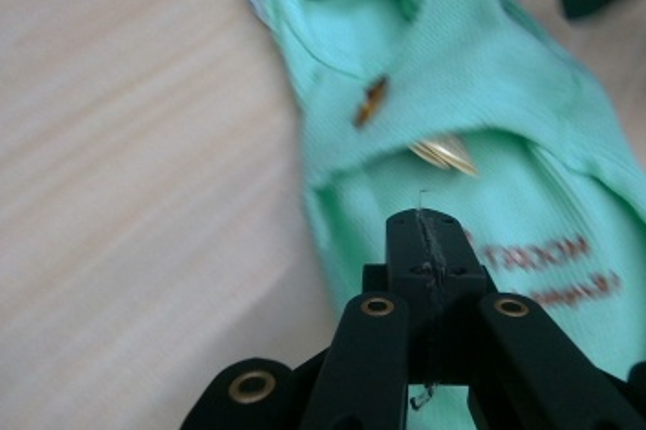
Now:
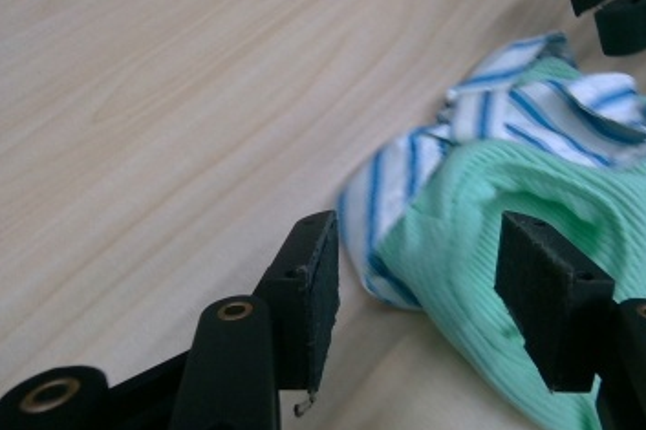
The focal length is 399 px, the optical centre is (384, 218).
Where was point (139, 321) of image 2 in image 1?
[47, 218]
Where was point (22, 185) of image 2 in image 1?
out of view
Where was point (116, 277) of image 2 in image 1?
[27, 180]
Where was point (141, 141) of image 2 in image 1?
[62, 66]
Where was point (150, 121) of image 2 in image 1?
[72, 49]
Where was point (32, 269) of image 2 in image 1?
out of view
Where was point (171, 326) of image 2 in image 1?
[77, 223]
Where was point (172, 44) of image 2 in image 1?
out of view
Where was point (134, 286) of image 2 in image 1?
[44, 189]
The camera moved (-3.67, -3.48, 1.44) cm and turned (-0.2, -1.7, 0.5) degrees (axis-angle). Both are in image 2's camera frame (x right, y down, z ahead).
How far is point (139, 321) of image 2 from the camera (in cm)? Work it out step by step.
Same point in image 1: (47, 218)
Lens distortion: small
With the camera's turn undone = (47, 218) rotated by (0.2, 1.7, -0.5) degrees = (67, 219)
Disparity in y = 219 - 321 = -102 px
Pixels from centre = 219 - 218 = 1 px
Depth = (focal length × move down - pixels from centre × move ahead) / disparity = (399 × (-3.48) - 1 × 1.44) / (-102) = (-1388.52 - 1.44) / (-102) = -1389.96 / (-102) = 13.6 cm
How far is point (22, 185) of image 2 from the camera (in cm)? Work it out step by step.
Same point in image 1: out of view, so can't triangulate
Estimated depth ≈ 15.2 cm
